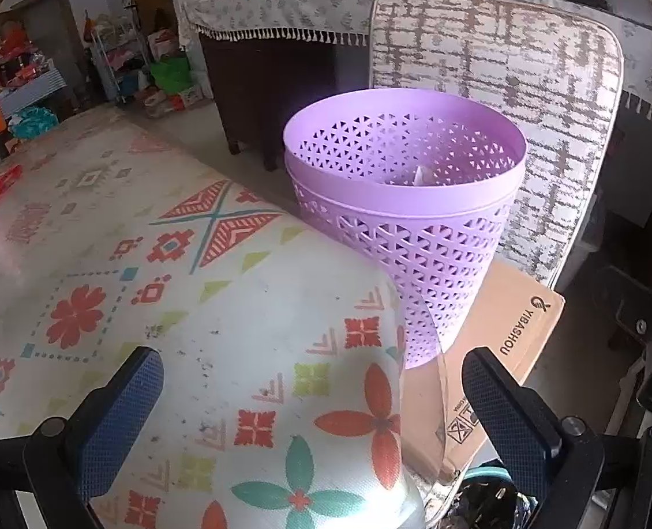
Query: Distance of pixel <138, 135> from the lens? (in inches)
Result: 15.8 in
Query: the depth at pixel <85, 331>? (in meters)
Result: 0.186 m
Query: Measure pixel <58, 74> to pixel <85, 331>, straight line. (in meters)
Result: 3.164 m
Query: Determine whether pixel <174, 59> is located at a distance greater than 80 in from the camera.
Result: Yes
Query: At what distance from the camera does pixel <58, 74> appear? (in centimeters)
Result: 198.5 cm
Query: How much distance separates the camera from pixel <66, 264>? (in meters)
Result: 0.236 m
